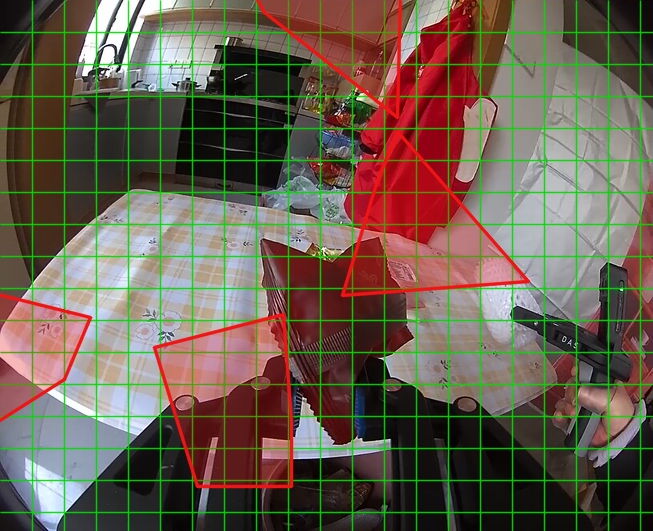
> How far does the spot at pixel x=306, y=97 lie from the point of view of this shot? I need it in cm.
177.5 cm
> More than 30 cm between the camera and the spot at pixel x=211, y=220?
Yep
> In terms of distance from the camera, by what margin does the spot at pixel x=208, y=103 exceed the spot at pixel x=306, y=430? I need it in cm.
118.6 cm
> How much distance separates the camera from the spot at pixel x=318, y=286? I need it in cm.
9.0 cm
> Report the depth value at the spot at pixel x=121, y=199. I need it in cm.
48.2 cm
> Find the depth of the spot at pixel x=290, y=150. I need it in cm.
177.8 cm
